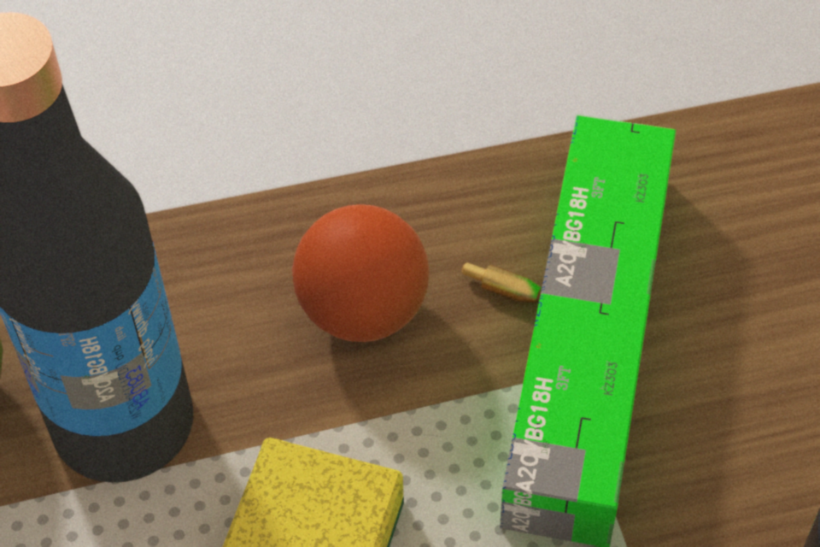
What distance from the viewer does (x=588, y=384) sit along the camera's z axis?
2.207 feet

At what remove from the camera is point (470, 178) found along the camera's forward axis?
30.64 inches

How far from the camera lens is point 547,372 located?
676 mm

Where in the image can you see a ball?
[360, 273]

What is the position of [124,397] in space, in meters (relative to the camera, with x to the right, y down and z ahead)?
(-0.108, 0.047, 0.641)

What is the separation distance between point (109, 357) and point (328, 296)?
0.108m

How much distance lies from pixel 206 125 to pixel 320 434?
1.179 metres

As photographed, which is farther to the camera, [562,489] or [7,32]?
[562,489]

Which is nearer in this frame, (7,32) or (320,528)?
(7,32)

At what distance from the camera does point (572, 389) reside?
0.672m

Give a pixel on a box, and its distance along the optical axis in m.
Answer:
[588, 335], 0.685 m

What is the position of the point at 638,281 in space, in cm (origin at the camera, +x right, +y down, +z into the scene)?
(9.4, 0.3, 70.0)

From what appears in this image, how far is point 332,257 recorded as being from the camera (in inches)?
27.11

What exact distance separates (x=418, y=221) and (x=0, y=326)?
19.0 centimetres

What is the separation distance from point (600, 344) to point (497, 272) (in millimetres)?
71

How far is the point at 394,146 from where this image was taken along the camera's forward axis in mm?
1824

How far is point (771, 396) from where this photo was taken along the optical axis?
71.1 centimetres

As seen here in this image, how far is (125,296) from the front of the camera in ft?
1.957

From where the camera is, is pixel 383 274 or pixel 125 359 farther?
pixel 383 274
